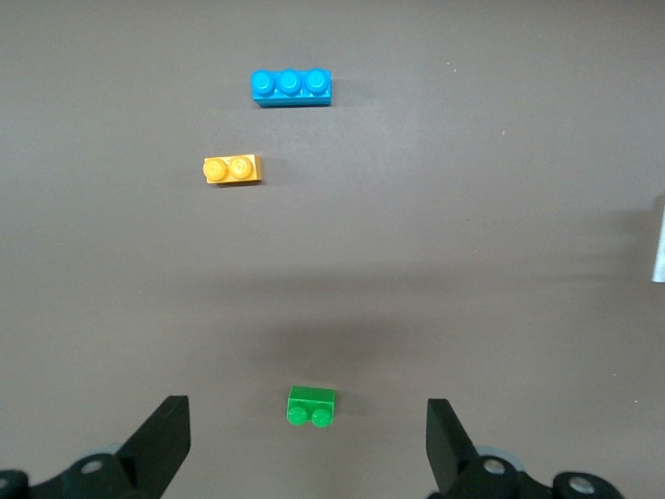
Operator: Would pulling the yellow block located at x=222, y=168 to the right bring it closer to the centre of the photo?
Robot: yes
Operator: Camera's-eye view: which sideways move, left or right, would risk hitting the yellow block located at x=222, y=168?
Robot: left
